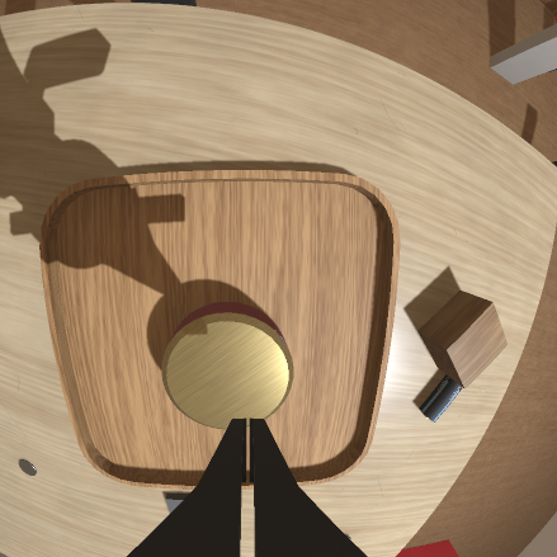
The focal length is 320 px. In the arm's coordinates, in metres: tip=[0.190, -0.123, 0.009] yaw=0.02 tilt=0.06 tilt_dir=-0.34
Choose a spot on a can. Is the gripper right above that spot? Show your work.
Can: pixel (227, 364)
Where the gripper would land: (243, 370)
Gap right in the image ≈ -0.010 m
Gap up in the image ≈ 0.004 m
Image right, in the arm's axes = (cos(yaw), sin(yaw)) = (cos(0.02), sin(0.02)) = (1.000, 0.020)
Image up, in the arm's axes = (-sin(yaw), cos(yaw)) = (-0.020, 1.000)
Move = gap right * image right + gap up * image up = -0.010 * (1.000, 0.020) + 0.004 * (-0.020, 1.000) = (-0.010, 0.004) m
Target = tip + move = (0.190, -0.123) + (-0.010, 0.004) = (0.180, -0.119) m
Length of the move = sqrt((-0.010)^2 + 0.004^2) = 0.011 m
Lined up (within 0.02 m)? 0.011 < 0.02, so yes
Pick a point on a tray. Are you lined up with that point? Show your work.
Tray: pixel (201, 259)
Where the gripper would land: (243, 370)
Gap right in the image ≈ -0.028 m
Gap up in the image ≈ 0.064 m
Image right, in the arm's axes = (cos(yaw), sin(yaw)) = (cos(0.02), sin(0.02)) = (1.000, 0.020)
Image up, in the arm's axes = (-sin(yaw), cos(yaw)) = (-0.020, 1.000)
Move = gap right * image right + gap up * image up = -0.028 * (1.000, 0.020) + 0.064 * (-0.020, 1.000) = (-0.029, 0.063) m
Target = tip + move = (0.190, -0.123) + (-0.029, 0.063) = (0.161, -0.060) m
Length of the move = sqrt((-0.029)^2 + 0.063^2) = 0.069 m
Lined up (within 0.02 m)? 0.069 >= 0.02, so no
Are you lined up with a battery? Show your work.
Battery: pixel (440, 399)
Where the gripper would land: (243, 370)
Gap right in the image ≈ 0.172 m
Gap up in the image ≈ -0.052 m
Image right, in the arm's axes = (cos(yaw), sin(yaw)) = (cos(0.02), sin(0.02)) = (1.000, 0.020)
Image up, in the arm's axes = (-sin(yaw), cos(yaw)) = (-0.020, 1.000)
Move = gap right * image right + gap up * image up = 0.172 * (1.000, 0.020) + (-0.052) * (-0.020, 1.000) = (0.173, -0.049) m
Target = tip + move = (0.190, -0.123) + (0.173, -0.049) = (0.363, -0.172) m
Length of the move = sqrt(0.173^2 + (-0.049)^2) = 0.180 m
Lined up (within 0.02 m)? 0.180 >= 0.02, so no
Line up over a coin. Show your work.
Coin: pixel (27, 467)
Where the gripper would land: (243, 370)
Gap right in the image ≈ -0.233 m
Gap up in the image ≈ -0.152 m
Image right, in the arm's axes = (cos(yaw), sin(yaw)) = (cos(0.02), sin(0.02)) = (1.000, 0.020)
Image up, in the arm's axes = (-sin(yaw), cos(yaw)) = (-0.020, 1.000)
Move = gap right * image right + gap up * image up = -0.233 * (1.000, 0.020) + (-0.152) * (-0.020, 1.000) = (-0.230, -0.157) m
Target = tip + move = (0.190, -0.123) + (-0.230, -0.157) = (-0.040, -0.280) m
Length of the move = sqrt((-0.230)^2 + (-0.157)^2) = 0.278 m
Already lined up (within 0.02 m)? 0.278 >= 0.02, so no
